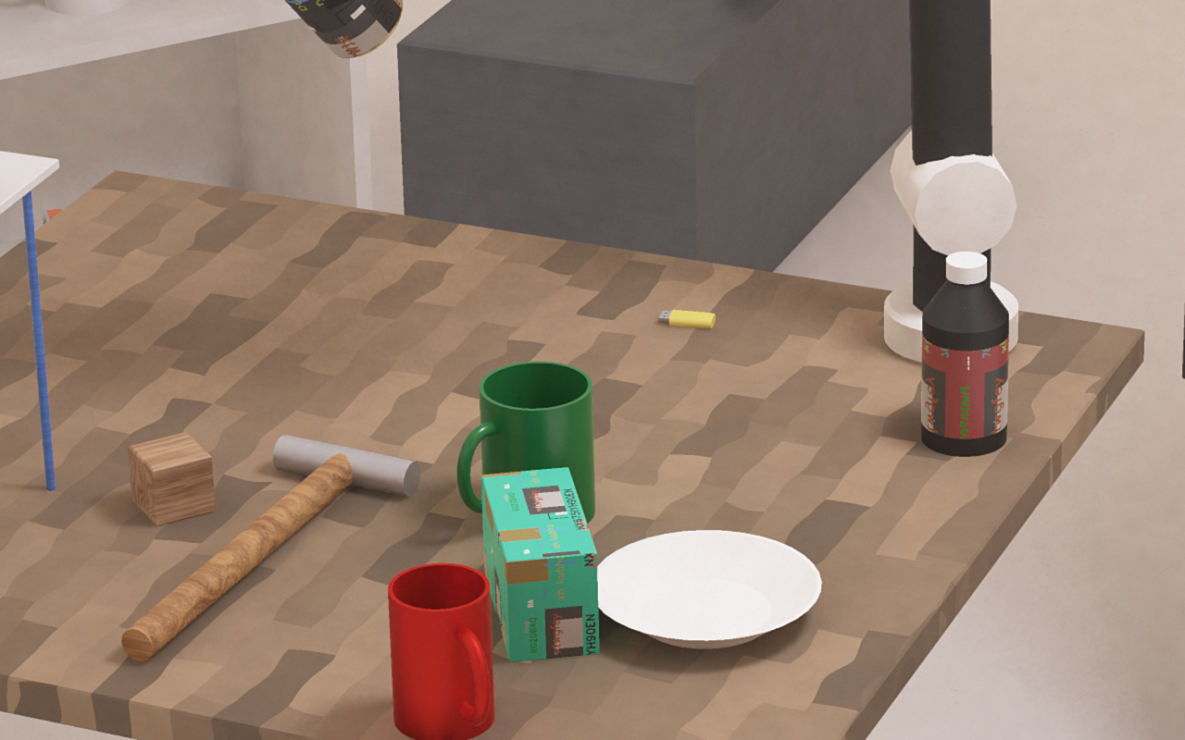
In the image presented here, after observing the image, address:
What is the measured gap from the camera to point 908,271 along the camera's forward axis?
5.335 metres

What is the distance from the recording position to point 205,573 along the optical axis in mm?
3163

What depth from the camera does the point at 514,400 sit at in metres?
3.291

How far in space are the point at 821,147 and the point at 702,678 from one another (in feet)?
7.933

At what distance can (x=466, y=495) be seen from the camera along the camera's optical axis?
322.6 centimetres

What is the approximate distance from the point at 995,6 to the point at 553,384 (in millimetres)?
2929

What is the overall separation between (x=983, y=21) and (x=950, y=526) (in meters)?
0.406

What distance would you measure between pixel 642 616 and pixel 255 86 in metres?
1.637

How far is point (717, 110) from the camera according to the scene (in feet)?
16.653

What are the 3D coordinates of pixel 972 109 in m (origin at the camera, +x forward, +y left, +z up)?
(3.425, -0.289, 0.198)

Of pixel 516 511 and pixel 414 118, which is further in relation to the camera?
pixel 414 118

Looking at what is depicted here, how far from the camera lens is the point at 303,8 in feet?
10.869

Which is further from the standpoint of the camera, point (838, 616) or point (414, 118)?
point (414, 118)

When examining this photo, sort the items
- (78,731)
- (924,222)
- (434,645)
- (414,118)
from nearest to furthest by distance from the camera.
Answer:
1. (434,645)
2. (924,222)
3. (78,731)
4. (414,118)

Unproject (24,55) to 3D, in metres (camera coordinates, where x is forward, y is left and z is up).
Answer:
(4.251, 0.535, 0.297)

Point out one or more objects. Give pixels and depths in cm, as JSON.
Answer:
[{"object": "mug", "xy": [533, 427], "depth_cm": 321.7}, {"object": "plug", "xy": [688, 318], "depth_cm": 356.9}]

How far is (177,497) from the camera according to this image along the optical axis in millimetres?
3282

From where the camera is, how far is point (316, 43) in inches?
176.51
